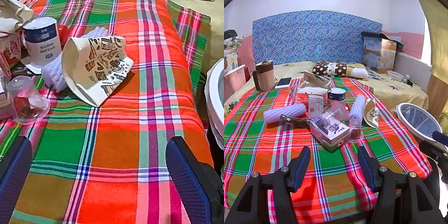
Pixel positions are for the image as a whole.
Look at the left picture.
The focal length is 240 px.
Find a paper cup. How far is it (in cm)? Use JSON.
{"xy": [42, 43], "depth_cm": 31.0}
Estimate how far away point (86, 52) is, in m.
0.25
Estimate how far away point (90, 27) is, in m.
0.42
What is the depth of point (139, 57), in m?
0.33
